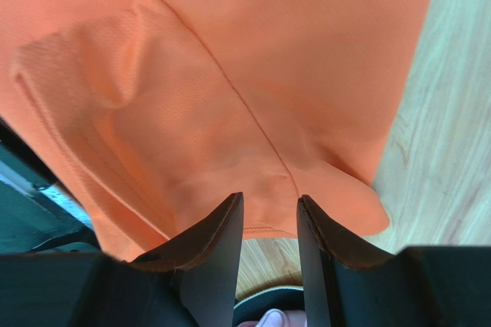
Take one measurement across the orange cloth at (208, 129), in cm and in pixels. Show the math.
Actual span ~ 20.7 cm
Endpoints: (15, 129), (389, 129)
Apparent span = 389 - 15 = 374 px
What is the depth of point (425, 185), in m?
0.24
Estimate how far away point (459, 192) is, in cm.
25.9
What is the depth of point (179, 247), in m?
0.08
